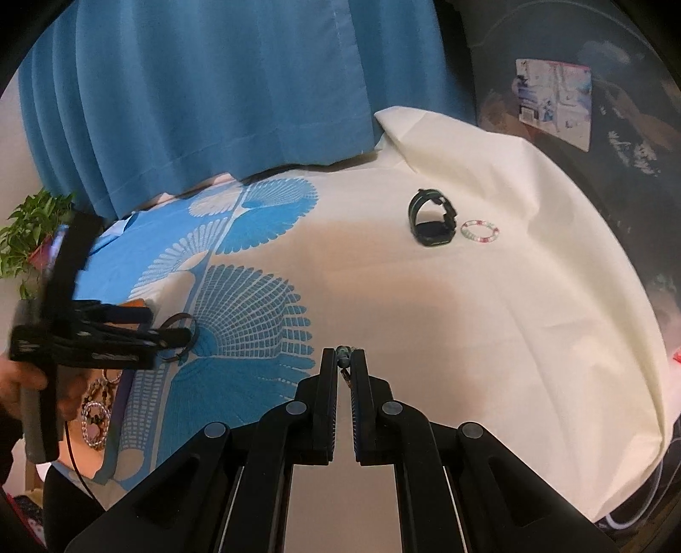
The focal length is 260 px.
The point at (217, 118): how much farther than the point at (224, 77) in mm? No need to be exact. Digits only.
73
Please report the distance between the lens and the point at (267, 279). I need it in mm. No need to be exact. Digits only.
291
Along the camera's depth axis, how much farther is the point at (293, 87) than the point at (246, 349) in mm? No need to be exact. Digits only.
153
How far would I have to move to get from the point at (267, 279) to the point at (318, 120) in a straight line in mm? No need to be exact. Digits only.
333
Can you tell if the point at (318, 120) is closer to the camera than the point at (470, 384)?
no
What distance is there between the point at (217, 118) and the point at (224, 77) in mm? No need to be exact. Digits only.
97
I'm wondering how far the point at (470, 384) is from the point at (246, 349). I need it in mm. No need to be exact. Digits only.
194
